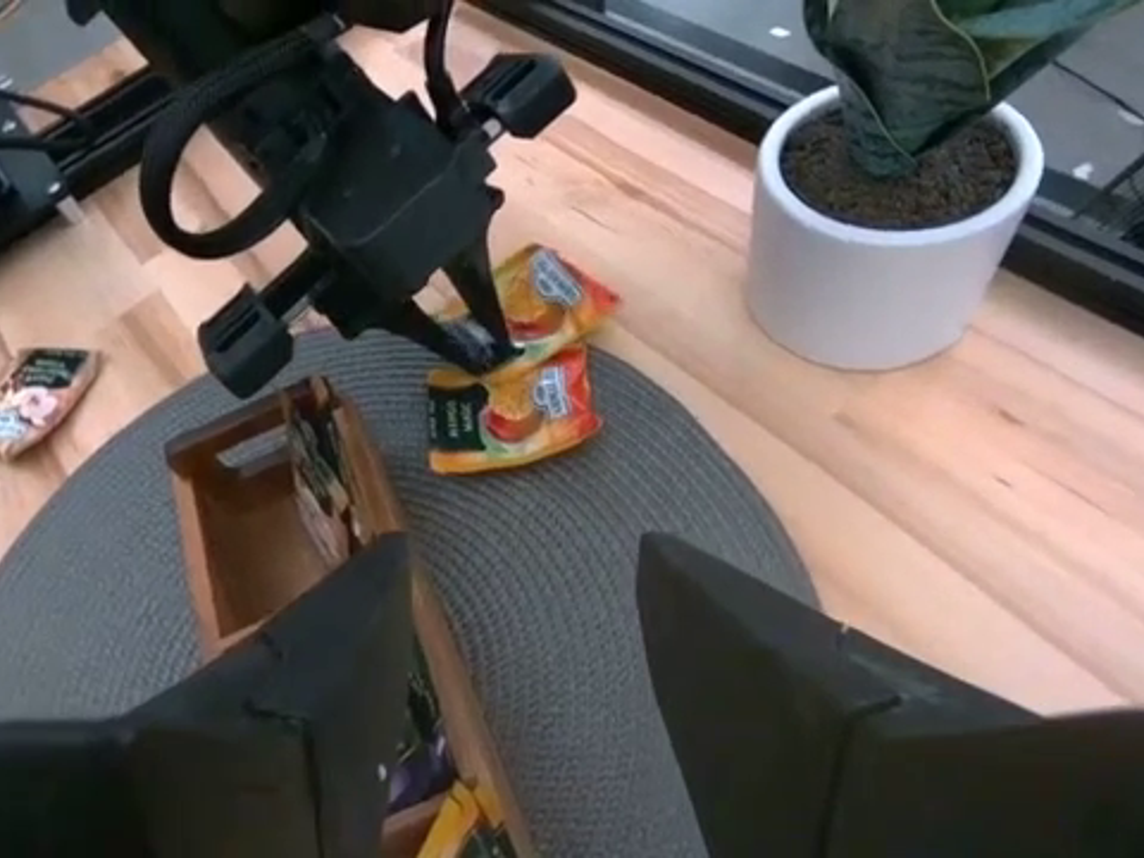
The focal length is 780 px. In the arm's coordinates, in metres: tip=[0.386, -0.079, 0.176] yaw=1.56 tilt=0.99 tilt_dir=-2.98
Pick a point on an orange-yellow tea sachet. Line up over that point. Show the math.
Orange-yellow tea sachet: at (506, 420)
Spot straight below the gripper: (628, 796)
Gap right in the image: about -0.034 m
Gap up in the image: about 0.152 m
Image right, in the arm's axes = (cos(yaw), sin(yaw)) = (cos(1.56), sin(1.56)) = (0.011, 1.000)
Image up, in the arm's axes = (-sin(yaw), cos(yaw)) = (-1.000, 0.011)
Move = gap right * image right + gap up * image up = -0.034 * (0.011, 1.000) + 0.152 * (-1.000, 0.011) = (-0.152, -0.032) m
New position = tip + move = (0.386, -0.079) + (-0.152, -0.032) = (0.234, -0.111) m
Distance to move = sqrt((-0.152)^2 + (-0.032)^2) = 0.155 m
Already lined up (within 0.02 m)? 0.155 >= 0.02, so no
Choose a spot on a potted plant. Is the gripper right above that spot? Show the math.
Potted plant: at (899, 158)
Spot straight below the gripper: (628, 796)
Gap right in the image: about 0.125 m
Gap up in the image: about 0.191 m
Image right, in the arm's axes = (cos(yaw), sin(yaw)) = (cos(1.56), sin(1.56)) = (0.011, 1.000)
Image up, in the arm's axes = (-sin(yaw), cos(yaw)) = (-1.000, 0.011)
Move = gap right * image right + gap up * image up = 0.125 * (0.011, 1.000) + 0.191 * (-1.000, 0.011) = (-0.190, 0.127) m
New position = tip + move = (0.386, -0.079) + (-0.190, 0.127) = (0.196, 0.048) m
Distance to move = sqrt((-0.190)^2 + 0.127^2) = 0.229 m
Lined up (within 0.02 m)? 0.229 >= 0.02, so no
